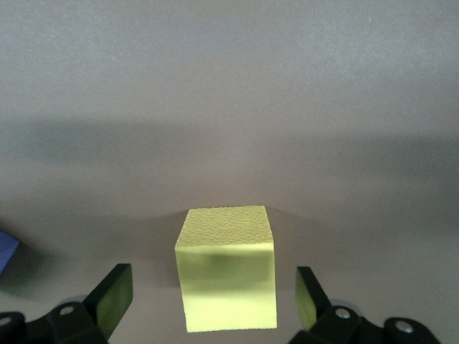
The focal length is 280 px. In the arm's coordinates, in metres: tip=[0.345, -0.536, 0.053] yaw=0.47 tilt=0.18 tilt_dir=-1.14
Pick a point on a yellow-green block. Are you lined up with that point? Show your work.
Yellow-green block: pixel (228, 266)
Spot straight below the gripper: (214, 277)
Offset right in the image ≈ 0.008 m
Offset up in the image ≈ 0.007 m
Image right, in the arm's axes = (cos(yaw), sin(yaw)) = (cos(0.47), sin(0.47)) = (0.892, 0.453)
Image up, in the arm's axes = (-sin(yaw), cos(yaw)) = (-0.453, 0.892)
Move = offset right · image right + offset up · image up = 0.008 · (0.892, 0.453) + 0.007 · (-0.453, 0.892) = (0.004, 0.010) m
Target = tip + move = (0.345, -0.536) + (0.004, 0.010) = (0.349, -0.526) m
Distance to move = √(0.004² + 0.010²) = 0.011 m
Lined up (within 0.02 m)? 0.011 < 0.02, so yes
